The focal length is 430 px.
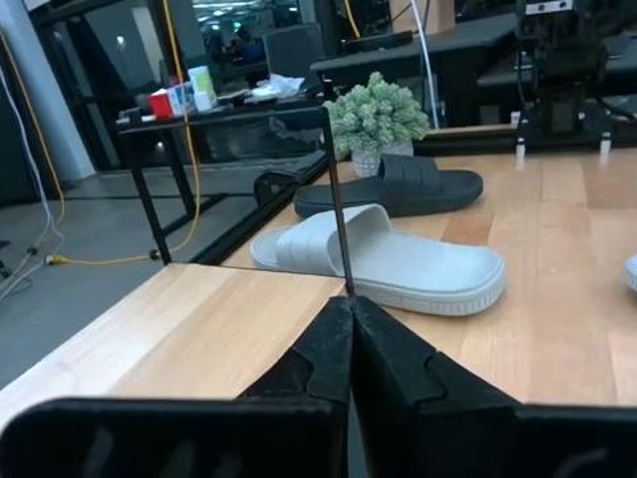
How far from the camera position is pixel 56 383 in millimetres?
295

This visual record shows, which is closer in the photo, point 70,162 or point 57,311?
point 57,311

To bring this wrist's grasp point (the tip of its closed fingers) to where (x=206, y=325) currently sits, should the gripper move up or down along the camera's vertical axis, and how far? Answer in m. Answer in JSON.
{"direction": "down", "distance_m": 0.046}

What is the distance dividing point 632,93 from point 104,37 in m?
4.711

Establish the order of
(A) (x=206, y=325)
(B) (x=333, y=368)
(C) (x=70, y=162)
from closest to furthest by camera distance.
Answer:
(B) (x=333, y=368)
(A) (x=206, y=325)
(C) (x=70, y=162)

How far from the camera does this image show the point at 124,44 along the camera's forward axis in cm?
421.6

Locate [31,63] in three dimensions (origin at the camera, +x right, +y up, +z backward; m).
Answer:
(-3.014, 1.842, -4.418)

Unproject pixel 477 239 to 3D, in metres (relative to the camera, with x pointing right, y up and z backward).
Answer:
(0.168, -0.001, -0.460)

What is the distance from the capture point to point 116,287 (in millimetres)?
2635

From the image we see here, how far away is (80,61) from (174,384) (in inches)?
203.97

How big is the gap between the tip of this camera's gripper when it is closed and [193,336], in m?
0.235

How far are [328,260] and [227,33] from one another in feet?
12.778

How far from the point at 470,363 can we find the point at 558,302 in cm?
10.2

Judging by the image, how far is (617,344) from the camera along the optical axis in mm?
295

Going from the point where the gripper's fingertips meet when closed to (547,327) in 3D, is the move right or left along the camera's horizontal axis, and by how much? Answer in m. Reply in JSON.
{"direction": "right", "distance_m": 0.163}

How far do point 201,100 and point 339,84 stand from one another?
1.558 metres

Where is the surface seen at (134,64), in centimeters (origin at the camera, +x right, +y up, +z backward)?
(-184.9, 175.1, -427.1)

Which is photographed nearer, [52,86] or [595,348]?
[595,348]

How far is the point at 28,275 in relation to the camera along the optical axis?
309.7cm

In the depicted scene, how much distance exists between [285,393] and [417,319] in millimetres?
315

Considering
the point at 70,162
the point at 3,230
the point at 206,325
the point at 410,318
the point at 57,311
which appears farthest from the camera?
the point at 70,162

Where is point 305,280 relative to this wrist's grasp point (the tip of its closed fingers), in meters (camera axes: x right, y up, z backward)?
(-0.019, -0.015, -0.250)

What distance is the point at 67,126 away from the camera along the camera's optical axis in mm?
4751

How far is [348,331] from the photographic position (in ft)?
0.273

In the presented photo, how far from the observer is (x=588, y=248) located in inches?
15.97

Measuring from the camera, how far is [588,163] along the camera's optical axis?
23.22 inches

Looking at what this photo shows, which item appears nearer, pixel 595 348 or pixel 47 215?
pixel 595 348
